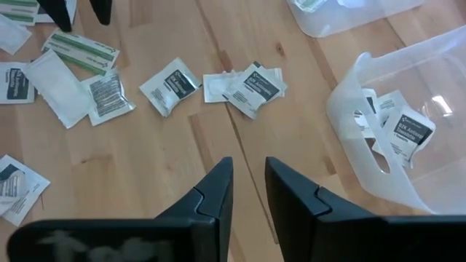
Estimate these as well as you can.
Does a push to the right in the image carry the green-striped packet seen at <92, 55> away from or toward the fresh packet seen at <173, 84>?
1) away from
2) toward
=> 2) toward
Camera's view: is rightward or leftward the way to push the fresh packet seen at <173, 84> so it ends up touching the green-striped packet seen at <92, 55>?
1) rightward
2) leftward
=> 2) leftward
